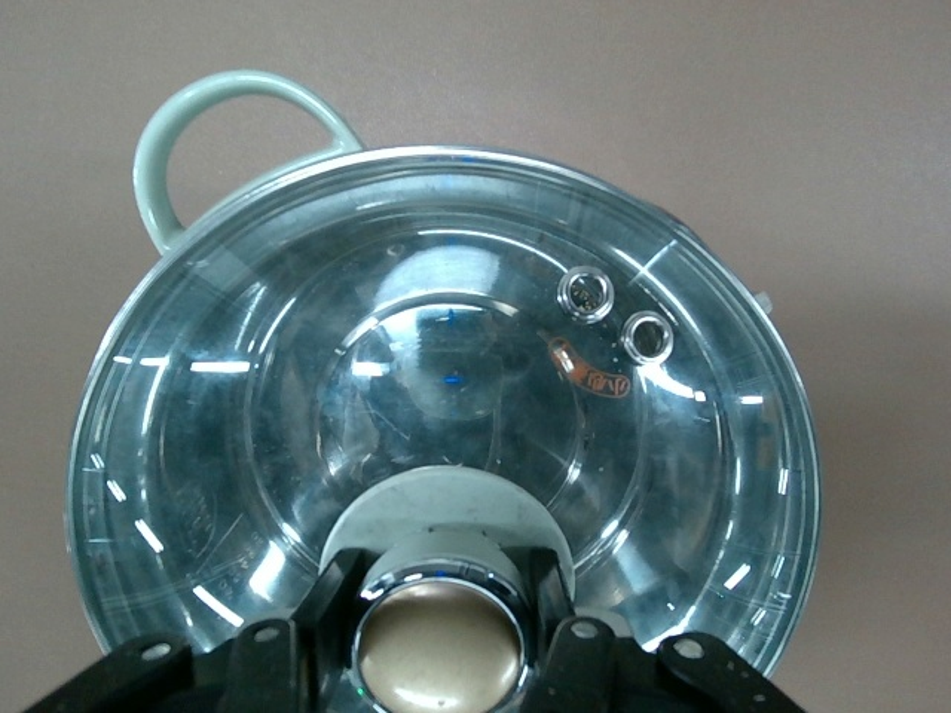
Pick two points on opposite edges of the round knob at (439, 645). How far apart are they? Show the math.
Actual size: about 3.8 cm
Edges: (355, 645), (523, 645)
Size in the image = 523 - 355 = 168 px
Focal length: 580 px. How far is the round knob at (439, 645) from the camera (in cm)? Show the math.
Distance from the camera = focal length * actual size / size in the image = 580 * 3.8 / 168 = 13.1 cm
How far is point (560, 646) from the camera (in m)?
0.109
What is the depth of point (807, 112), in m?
0.296
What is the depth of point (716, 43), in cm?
28.7
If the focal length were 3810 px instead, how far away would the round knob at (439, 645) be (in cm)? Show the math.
Distance from the camera = focal length * actual size / size in the image = 3810 * 3.8 / 168 = 86.2 cm
